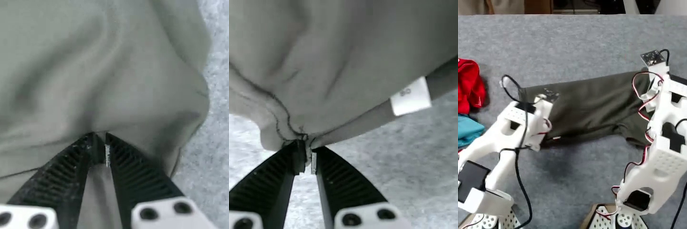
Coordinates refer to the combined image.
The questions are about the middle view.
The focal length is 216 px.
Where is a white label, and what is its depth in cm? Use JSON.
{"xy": [410, 97], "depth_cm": 10.2}
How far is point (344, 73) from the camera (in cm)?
10.5
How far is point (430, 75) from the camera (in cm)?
10.0
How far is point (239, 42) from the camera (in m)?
0.10
